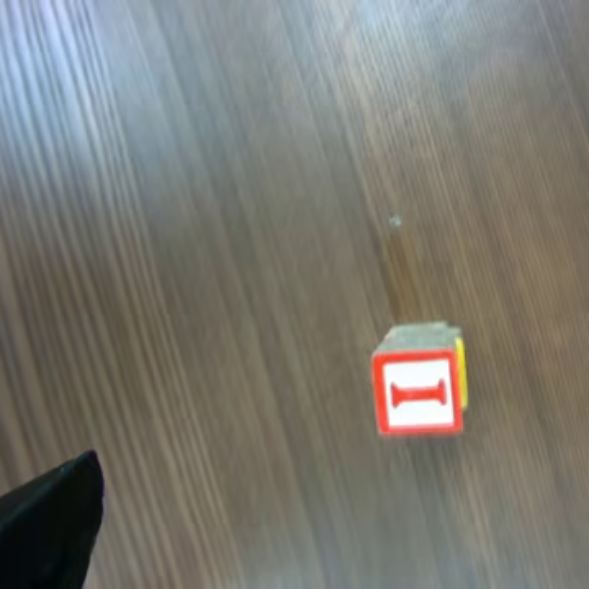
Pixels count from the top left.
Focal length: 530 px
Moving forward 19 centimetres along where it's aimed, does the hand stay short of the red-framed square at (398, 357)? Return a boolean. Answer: false
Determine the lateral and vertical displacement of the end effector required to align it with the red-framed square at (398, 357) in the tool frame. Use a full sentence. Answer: To line the gripper up with the red-framed square at (398, 357) in its own frame, it should move 0.013 metres right and 0.025 metres down.
